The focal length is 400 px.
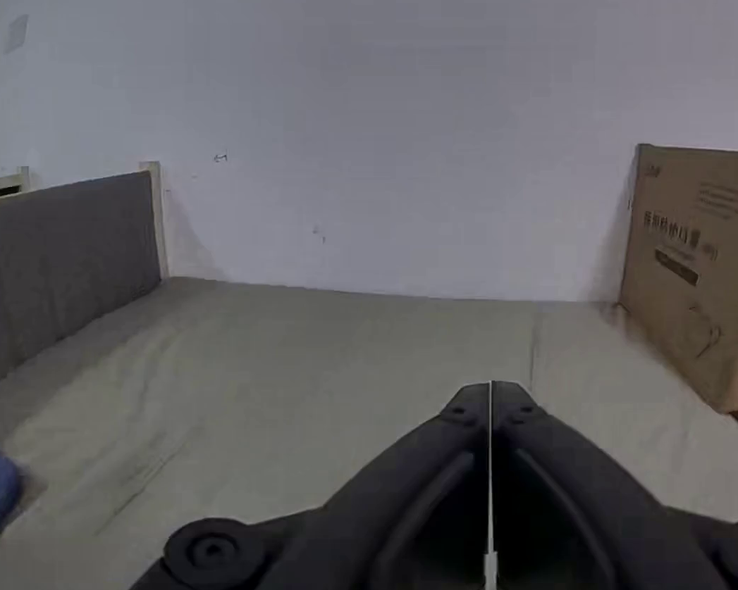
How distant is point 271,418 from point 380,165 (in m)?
0.723

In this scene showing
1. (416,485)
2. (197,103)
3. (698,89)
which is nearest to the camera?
(416,485)

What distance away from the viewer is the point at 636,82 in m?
0.818

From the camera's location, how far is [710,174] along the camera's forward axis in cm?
56.6

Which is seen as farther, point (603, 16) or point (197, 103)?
point (197, 103)

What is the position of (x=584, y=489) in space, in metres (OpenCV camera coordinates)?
(0.035, 0.037, 0.060)

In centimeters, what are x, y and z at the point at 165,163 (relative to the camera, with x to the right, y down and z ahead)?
(-70.3, -39.3, 121.6)

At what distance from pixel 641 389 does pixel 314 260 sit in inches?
37.06

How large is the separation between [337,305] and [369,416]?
494 millimetres

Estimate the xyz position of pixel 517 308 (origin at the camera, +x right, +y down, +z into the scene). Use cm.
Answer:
(40.9, 4.5, 106.2)

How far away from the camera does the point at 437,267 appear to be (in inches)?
45.18

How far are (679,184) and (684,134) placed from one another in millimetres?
309

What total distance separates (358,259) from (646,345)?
0.825 metres

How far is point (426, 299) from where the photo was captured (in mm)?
1155

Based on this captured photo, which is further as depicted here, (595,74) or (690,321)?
(595,74)

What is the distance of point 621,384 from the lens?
68.2 cm

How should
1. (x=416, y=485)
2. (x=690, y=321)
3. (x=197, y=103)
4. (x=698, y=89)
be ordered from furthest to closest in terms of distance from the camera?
(x=197, y=103)
(x=698, y=89)
(x=690, y=321)
(x=416, y=485)

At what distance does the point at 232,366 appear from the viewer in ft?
2.692

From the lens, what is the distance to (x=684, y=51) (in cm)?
72.9

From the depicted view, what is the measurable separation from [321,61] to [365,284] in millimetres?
659

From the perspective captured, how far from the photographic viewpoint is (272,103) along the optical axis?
107.5 centimetres

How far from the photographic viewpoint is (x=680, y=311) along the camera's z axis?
0.704 metres

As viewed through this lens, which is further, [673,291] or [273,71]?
[273,71]
